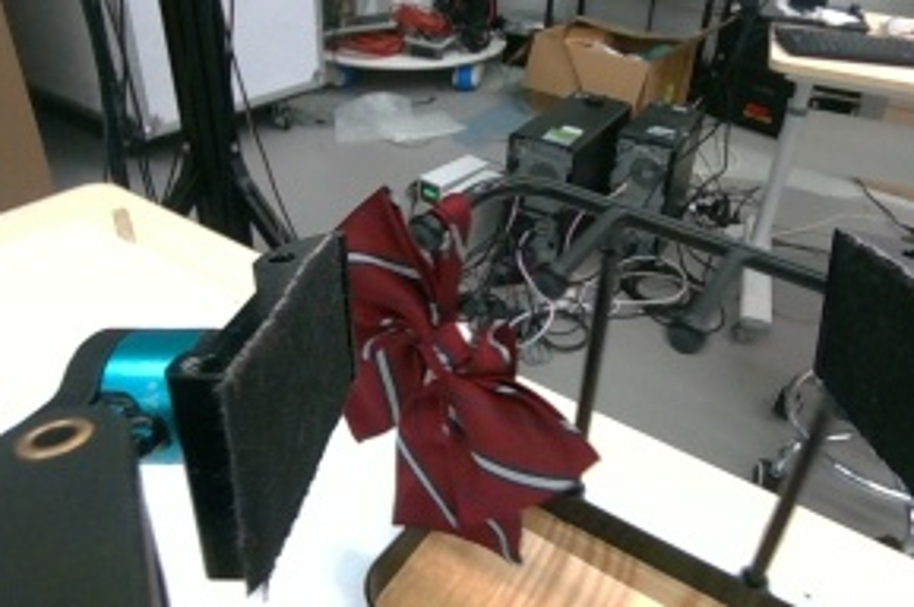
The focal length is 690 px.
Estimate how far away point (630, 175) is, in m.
1.731
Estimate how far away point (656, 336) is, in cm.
158.7
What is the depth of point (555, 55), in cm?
266.1
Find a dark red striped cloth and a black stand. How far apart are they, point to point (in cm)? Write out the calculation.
Dark red striped cloth: pixel (494, 453), depth ≈ 24.5 cm
Black stand: pixel (216, 191), depth ≈ 136.5 cm
Gap across the image ≈ 61.5 cm
Depth gap = 136.5 - 24.5 = 112.0 cm
Distance = sqrt(gap across the image^2 + depth gap^2) = sqrt(61.5^2 + 112.0^2) = 127.8 cm
